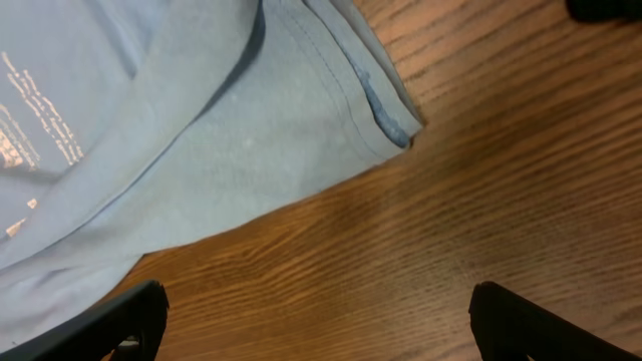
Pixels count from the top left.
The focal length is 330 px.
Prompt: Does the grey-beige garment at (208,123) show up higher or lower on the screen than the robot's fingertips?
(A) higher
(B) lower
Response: A

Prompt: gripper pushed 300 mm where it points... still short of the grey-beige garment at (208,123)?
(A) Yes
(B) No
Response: B

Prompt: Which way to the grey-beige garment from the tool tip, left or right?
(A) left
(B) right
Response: A

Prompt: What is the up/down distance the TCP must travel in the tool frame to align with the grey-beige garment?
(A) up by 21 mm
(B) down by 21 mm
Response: A

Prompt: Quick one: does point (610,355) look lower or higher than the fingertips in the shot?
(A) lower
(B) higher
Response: A

